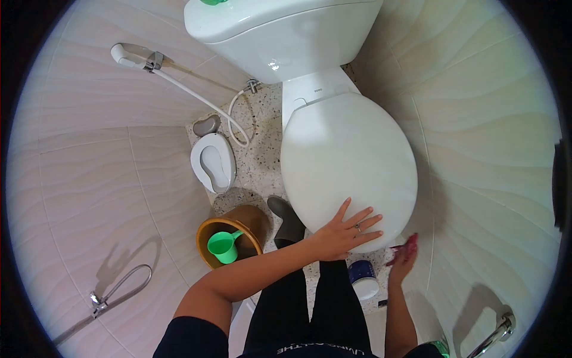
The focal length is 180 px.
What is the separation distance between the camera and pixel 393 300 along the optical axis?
0.357 m

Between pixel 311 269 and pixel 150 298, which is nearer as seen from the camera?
pixel 150 298

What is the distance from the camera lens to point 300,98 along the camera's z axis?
0.522 meters

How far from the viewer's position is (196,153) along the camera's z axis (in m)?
0.996

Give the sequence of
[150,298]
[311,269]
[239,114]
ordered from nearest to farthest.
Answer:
[150,298] → [239,114] → [311,269]

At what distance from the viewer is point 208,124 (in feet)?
3.164

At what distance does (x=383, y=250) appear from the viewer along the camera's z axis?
1000 mm

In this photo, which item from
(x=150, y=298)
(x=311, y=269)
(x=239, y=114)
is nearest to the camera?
(x=150, y=298)

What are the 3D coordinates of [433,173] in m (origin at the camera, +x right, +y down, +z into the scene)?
(0.414, -0.033, 0.395)

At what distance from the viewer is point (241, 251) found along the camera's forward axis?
926 mm

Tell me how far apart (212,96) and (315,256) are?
2.747ft

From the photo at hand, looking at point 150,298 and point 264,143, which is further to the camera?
point 264,143

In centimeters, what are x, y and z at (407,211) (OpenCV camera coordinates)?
(29.0, 6.3, 36.8)

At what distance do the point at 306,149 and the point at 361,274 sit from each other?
82.9 centimetres

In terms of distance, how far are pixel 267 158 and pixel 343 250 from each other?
2.354 feet

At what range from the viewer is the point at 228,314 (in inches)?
10.01

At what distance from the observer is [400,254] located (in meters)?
0.450

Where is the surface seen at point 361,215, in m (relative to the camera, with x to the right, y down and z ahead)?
(0.157, 0.063, 0.364)

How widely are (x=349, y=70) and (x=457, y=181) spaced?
2.559ft

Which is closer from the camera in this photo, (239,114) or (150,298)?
(150,298)

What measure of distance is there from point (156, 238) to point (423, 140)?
1043mm

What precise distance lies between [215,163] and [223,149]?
0.317 feet

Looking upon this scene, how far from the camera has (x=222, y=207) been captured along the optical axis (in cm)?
108.9
